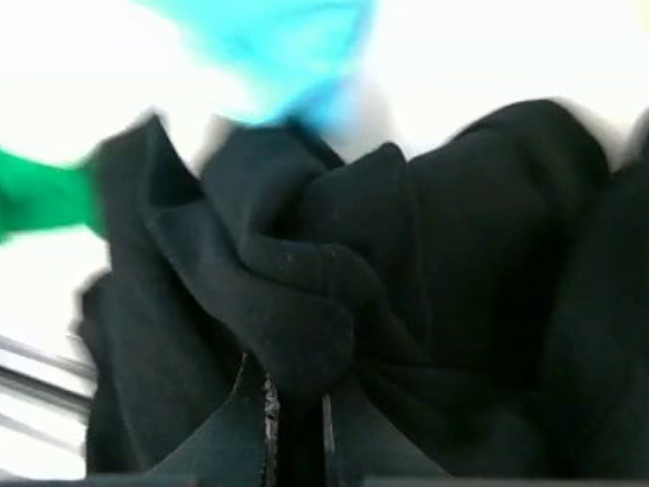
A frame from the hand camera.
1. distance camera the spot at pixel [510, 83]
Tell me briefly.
Around 300 millimetres.
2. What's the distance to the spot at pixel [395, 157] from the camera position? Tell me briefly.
Around 184 millimetres.
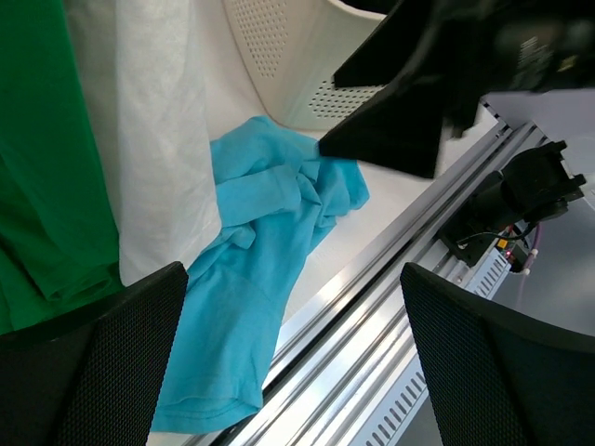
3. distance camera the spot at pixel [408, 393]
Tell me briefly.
Around 411 millimetres.
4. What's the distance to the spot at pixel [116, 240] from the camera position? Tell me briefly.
Around 215 millimetres.
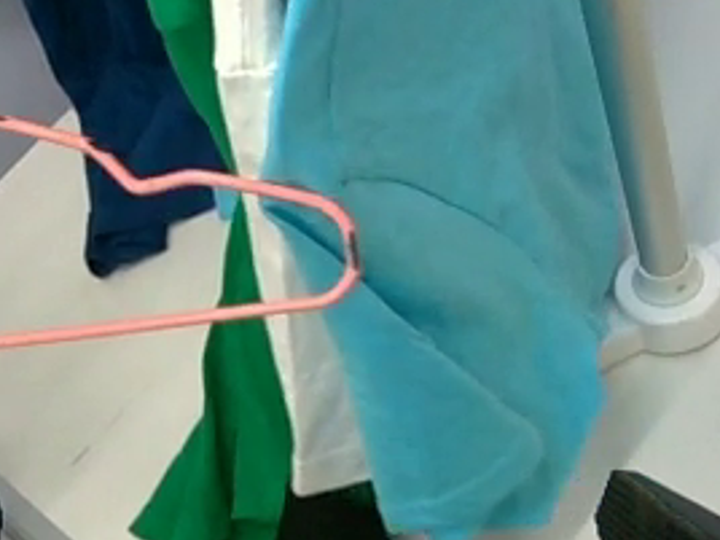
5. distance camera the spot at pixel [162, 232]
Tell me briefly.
Around 758 millimetres.
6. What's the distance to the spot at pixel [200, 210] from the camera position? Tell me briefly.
Around 763 millimetres.
